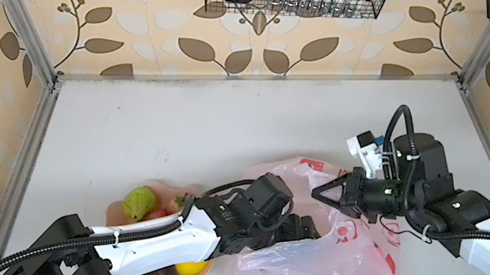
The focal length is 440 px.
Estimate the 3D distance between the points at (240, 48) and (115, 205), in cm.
54.5
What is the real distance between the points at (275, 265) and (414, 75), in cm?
81.4
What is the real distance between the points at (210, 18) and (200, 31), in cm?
5.2
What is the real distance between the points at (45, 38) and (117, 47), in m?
0.19
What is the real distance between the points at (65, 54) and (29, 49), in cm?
9.0
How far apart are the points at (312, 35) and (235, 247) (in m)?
0.69
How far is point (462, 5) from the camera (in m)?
1.08
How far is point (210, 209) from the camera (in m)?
0.63
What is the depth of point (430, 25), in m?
1.12
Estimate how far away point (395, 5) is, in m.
1.08
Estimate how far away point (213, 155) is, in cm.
107.1
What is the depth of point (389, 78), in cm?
124.1
